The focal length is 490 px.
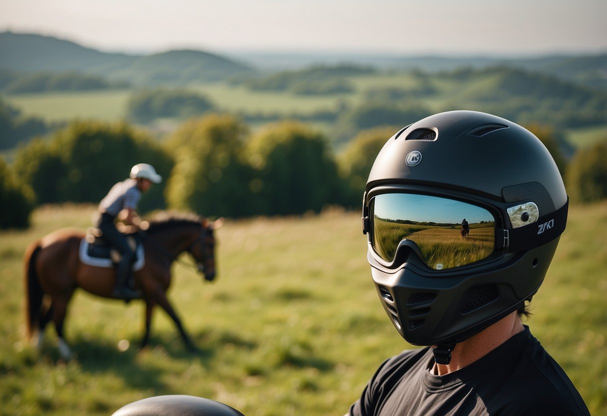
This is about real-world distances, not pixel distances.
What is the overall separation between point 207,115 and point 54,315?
4312cm

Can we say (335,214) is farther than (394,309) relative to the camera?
Yes

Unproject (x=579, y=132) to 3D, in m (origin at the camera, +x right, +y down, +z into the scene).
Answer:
(29.56, -8.06, 52.62)

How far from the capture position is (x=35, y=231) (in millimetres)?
16781

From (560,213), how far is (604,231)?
1213 cm

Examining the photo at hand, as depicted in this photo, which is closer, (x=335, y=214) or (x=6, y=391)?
(x=6, y=391)

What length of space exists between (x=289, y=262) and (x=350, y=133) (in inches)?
2612

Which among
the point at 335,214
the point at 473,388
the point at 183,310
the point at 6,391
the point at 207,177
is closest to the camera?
the point at 473,388

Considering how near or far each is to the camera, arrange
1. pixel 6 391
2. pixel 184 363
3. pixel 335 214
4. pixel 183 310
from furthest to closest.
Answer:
pixel 335 214 → pixel 183 310 → pixel 184 363 → pixel 6 391

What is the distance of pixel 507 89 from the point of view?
224 ft

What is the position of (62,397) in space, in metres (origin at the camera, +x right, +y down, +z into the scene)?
(-2.57, 2.02, 5.25)

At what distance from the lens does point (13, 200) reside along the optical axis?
28.0 m

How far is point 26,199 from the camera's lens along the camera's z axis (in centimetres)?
2858

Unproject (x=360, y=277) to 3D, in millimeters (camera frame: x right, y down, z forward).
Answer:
(1208, 1481, 10508)

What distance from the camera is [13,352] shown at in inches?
253

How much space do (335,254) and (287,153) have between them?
112 ft

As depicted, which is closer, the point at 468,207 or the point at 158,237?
the point at 468,207

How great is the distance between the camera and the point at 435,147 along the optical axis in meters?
1.79

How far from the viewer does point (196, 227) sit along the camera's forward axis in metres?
7.89

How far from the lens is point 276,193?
4459 cm

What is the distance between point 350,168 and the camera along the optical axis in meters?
54.8

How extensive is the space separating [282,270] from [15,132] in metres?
44.9

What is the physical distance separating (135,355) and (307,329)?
8.39 feet
